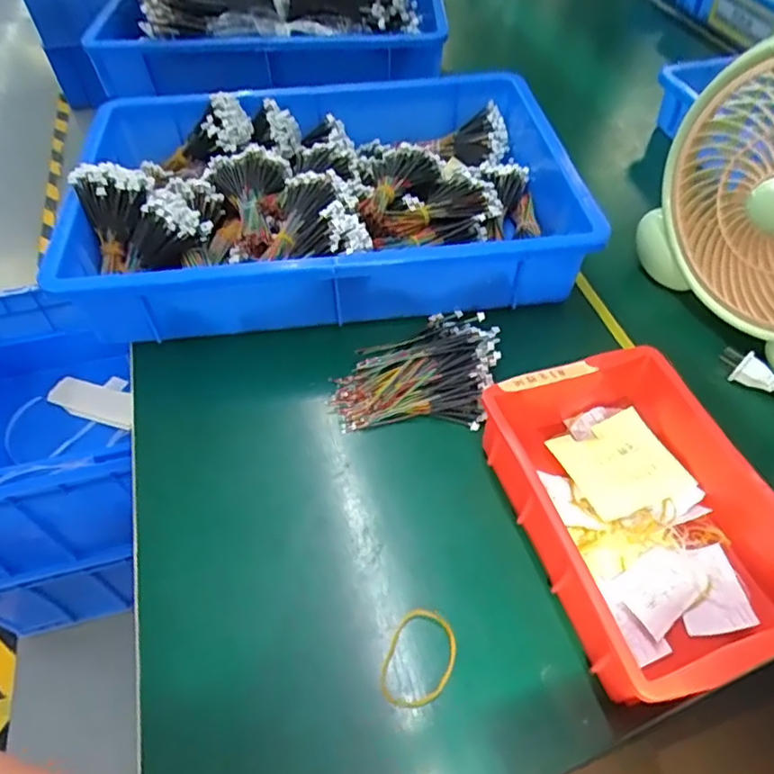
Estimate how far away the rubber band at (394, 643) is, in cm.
34.2
